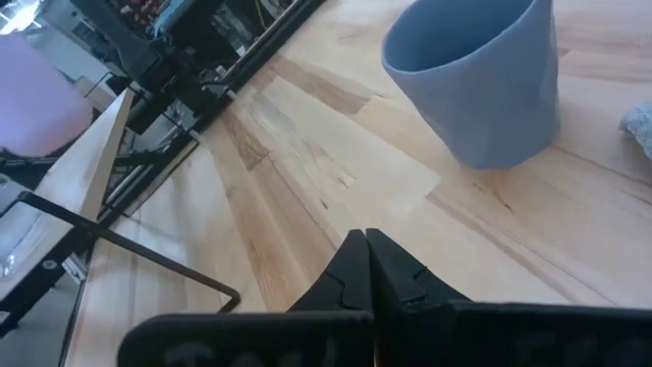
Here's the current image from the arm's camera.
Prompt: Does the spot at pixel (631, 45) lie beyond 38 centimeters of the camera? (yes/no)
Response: No

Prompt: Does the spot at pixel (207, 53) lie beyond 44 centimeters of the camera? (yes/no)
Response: Yes

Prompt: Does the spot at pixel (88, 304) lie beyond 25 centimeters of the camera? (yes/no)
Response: Yes

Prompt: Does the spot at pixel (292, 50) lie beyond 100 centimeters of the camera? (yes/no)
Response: No

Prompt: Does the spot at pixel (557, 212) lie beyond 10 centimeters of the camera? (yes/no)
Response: Yes

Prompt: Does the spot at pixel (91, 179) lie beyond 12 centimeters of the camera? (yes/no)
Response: Yes

